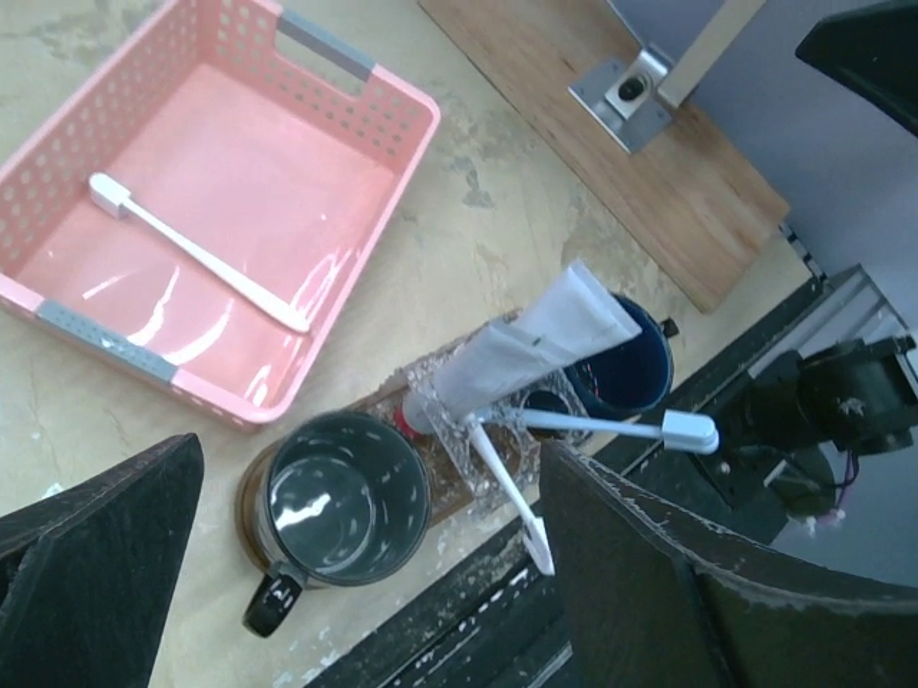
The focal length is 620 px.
The tray at pixel (x=267, y=158) is positioned to the gripper's left.
Counting only the direction the gripper points, the tray at pixel (x=267, y=158) is ahead of the jaw tips by 0.38 m.
